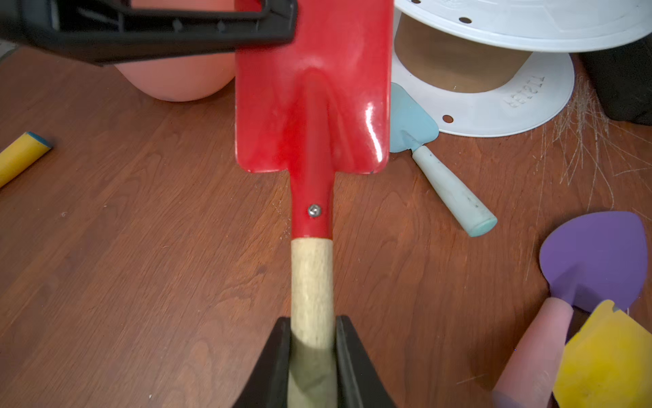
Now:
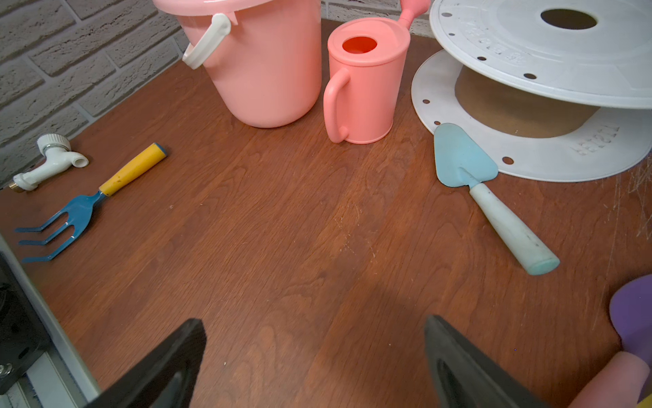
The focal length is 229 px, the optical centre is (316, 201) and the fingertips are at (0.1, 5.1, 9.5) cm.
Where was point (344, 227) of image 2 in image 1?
[283, 211]
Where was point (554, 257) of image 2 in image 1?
[492, 216]
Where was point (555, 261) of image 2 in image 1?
[493, 221]
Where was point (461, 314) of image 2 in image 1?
[409, 287]
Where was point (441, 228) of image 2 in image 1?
[386, 199]
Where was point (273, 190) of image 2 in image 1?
[197, 177]
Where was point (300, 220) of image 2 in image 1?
[232, 210]
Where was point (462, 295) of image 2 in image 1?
[409, 267]
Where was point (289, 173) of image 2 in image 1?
[216, 155]
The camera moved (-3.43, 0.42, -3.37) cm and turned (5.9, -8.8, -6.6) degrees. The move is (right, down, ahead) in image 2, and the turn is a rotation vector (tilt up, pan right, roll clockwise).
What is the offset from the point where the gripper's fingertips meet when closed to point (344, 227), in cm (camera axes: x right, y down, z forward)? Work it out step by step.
Same point in image 1: (283, 211)
Lens distortion: small
Without the rotation = (283, 211) rotated by (-5.9, 8.8, 6.6) degrees = (316, 233)
Parallax in x = 316 − 344 = -28 px
Pixels from centre = 316 − 316 = 0 px
Depth = (focal length × move right − pixels from centre × move ahead) ÷ parallax = (229 × (-3.43) − 0 × (-3.37)) ÷ (-28) = (-785.47 − 0) ÷ (-28) = -785.47 ÷ (-28) = 28.1 cm
Right of the camera ≈ 3.4 cm
Down from the camera ≈ 3.0 cm
From the fingertips = (right, down, depth) − fingertips = (3.4, 3.0, 28.1) − (0.1, 5.1, 9.5) = (3.3, -2.1, 18.6) cm
Is that point where the fingertips would close? no
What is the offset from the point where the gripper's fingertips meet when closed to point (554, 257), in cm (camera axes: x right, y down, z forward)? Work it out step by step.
Same point in image 1: (492, 216)
Lens distortion: small, but non-square pixels can throw off triangulation
Estimated depth ≈ 20.2 cm
Right of the camera ≈ 21.1 cm
Down from the camera ≈ 4.6 cm
From the fingertips = (right, down, depth) − fingertips = (21.1, 4.6, 20.2) − (0.1, 5.1, 9.5) = (21.0, -0.5, 10.7) cm
Is that point where the fingertips would close? no
